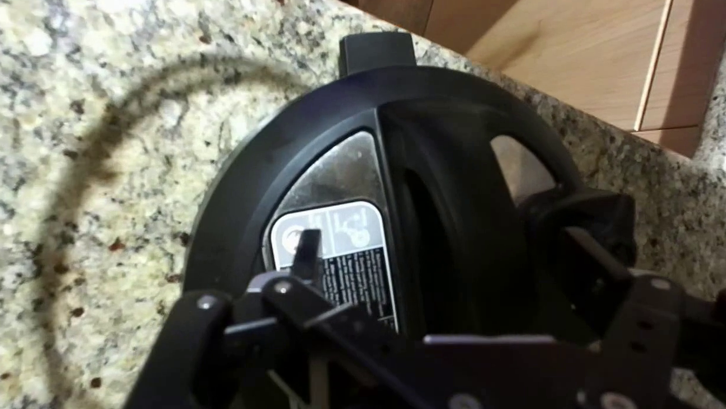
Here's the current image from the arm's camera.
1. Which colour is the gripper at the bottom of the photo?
Black
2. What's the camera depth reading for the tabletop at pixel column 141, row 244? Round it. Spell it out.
twenty centimetres
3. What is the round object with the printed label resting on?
The round object is on a speckled stone countertop.
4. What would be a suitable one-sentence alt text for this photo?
A round black appliance with a printed label sits on a speckled stone countertop, seen from above past a dark gripper.
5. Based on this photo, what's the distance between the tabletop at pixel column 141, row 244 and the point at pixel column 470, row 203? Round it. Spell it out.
fifteen centimetres
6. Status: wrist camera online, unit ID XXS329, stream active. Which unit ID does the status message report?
XXS329
